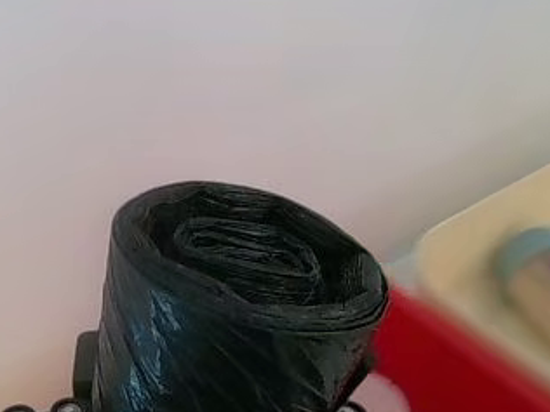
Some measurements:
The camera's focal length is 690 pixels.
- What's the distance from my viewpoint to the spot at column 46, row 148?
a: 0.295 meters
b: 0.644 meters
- a: 0.295 meters
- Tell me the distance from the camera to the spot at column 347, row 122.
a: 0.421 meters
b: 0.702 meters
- a: 0.421 meters
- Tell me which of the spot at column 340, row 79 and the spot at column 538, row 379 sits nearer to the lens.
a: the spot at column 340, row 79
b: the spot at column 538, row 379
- b: the spot at column 538, row 379
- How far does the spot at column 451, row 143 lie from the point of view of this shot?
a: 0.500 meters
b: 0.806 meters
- a: 0.500 meters
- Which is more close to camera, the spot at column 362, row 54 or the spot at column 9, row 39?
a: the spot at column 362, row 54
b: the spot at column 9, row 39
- b: the spot at column 9, row 39
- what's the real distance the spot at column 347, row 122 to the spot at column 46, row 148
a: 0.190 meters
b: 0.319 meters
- a: 0.190 meters
